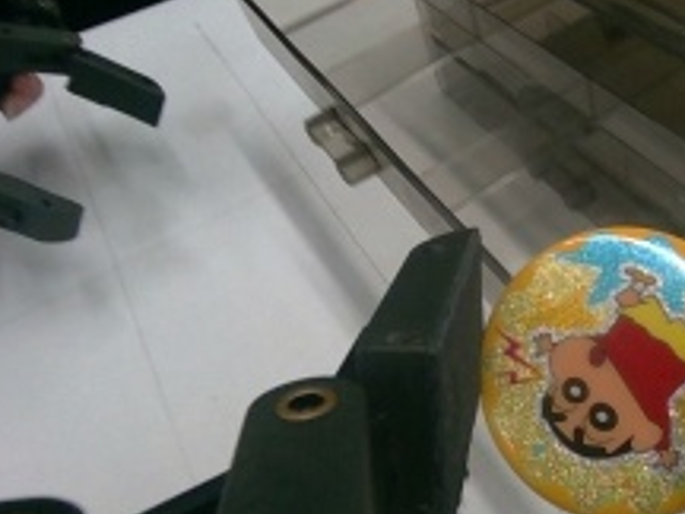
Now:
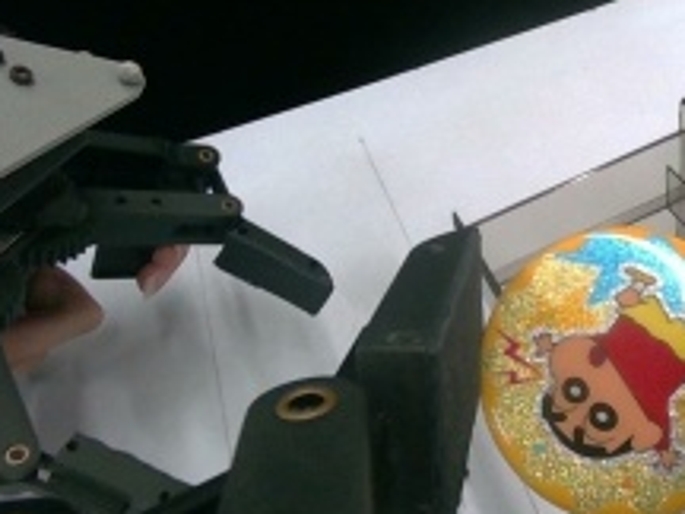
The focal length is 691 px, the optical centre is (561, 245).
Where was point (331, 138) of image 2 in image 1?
[170, 29]
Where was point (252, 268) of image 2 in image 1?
[96, 88]
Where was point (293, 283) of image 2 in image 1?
[132, 99]
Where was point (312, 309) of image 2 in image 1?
[152, 120]
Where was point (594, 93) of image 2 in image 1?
out of view
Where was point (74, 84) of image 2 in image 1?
out of view
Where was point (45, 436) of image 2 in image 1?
out of view
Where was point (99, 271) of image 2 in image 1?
out of view
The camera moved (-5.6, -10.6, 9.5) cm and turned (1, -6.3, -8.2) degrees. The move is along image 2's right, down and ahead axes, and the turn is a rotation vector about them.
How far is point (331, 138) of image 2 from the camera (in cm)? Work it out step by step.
Same point in image 1: (170, 29)
Lens distortion: small
With the camera's turn undone = (170, 29) rotated by (-1, 6.3, 8.2) degrees = (298, 7)
Disparity in y = 7 - 138 = -131 px
Pixels from centre = 7 - 245 = -238 px
Depth = (focal length · move down - pixels from centre · move ahead) / disparity = (691 · (-10.6) - (-238) · 9.5) / (-131) = (-7324.6 - (-2261)) / (-131) = -5063.6 / (-131) = 38.7 cm
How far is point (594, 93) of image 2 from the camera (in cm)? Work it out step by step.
Same point in image 1: out of view, so can't triangulate
Depth ≈ 38.6 cm
